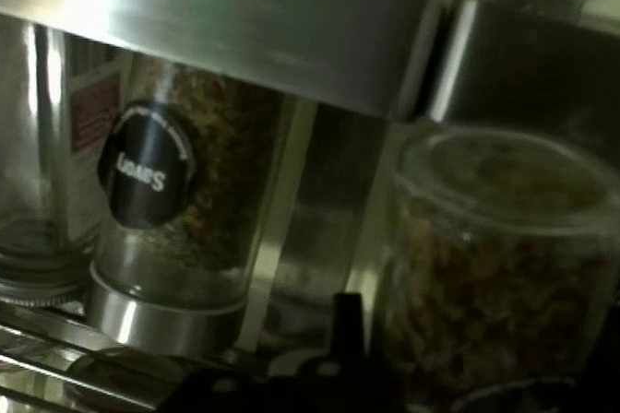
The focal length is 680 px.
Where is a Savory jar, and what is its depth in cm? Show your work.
Pixel: (185, 185)
Edge pixels: (108, 195), (260, 229)
Apparent size = √((260 − 108)² + (229 − 195)²) = 156 px
Actual size ≈ 3.9 cm
Distance = focal length × actual size ÷ apparent size = 680 × 3.9 ÷ 156 = 17.0 cm
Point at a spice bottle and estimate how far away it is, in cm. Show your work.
Pixel: (501, 296)
Edge pixels: (388, 263), (593, 343)
Apparent size = √((593 − 388)² + (343 − 263)²) = 220 px
Actual size ≈ 4.2 cm
Distance = focal length × actual size ÷ apparent size = 680 × 4.2 ÷ 220 = 13.0 cm
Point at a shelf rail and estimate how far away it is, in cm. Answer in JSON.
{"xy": [251, 18], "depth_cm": 13.7}
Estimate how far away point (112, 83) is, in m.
0.194
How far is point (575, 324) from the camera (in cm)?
12.5
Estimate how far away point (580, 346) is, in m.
0.128
